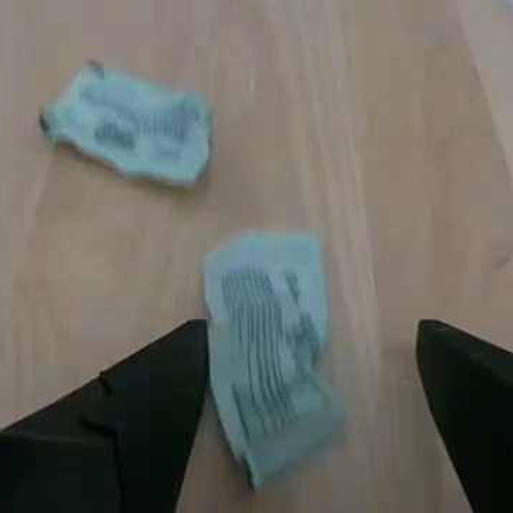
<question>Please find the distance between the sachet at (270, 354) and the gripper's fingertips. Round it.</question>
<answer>1 cm.</answer>
